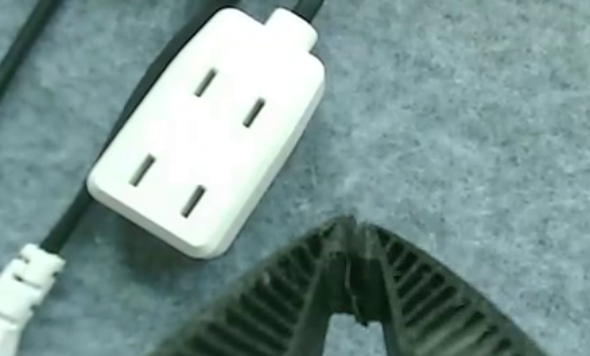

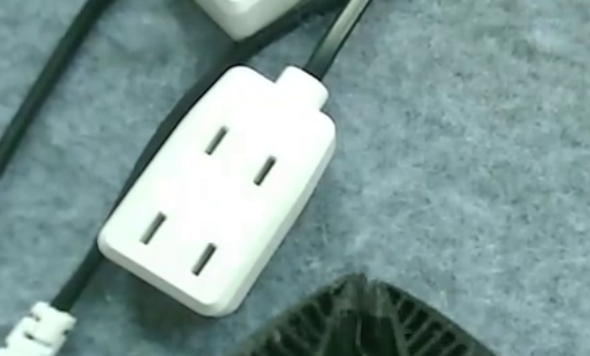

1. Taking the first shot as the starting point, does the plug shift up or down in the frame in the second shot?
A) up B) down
B
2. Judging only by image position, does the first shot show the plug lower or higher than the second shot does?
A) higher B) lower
A
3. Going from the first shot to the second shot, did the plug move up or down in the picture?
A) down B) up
A
